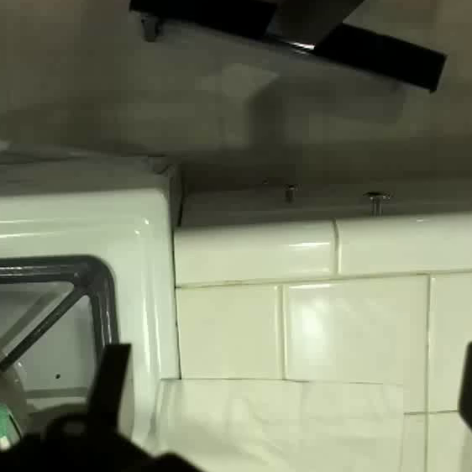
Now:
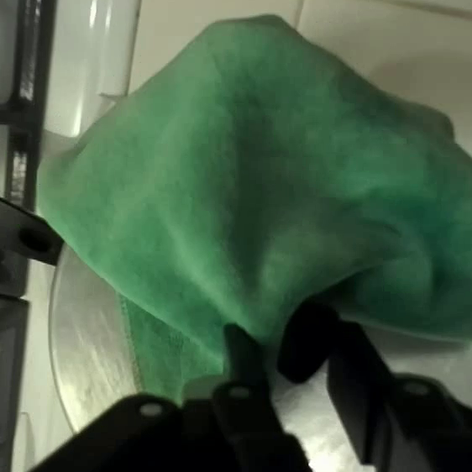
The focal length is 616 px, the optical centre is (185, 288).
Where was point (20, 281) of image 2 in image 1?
out of view
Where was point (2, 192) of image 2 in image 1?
hidden
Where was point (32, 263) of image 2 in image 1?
out of view
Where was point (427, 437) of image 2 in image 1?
on the gripper
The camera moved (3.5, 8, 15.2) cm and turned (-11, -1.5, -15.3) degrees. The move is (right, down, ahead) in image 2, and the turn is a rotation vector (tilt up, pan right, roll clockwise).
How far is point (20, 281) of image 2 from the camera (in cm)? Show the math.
Same point in image 1: out of view, so can't triangulate
Depth by eye: about 39.0 cm
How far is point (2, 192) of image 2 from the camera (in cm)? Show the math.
Same point in image 1: hidden, so can't triangulate
Depth by eye: about 38.3 cm
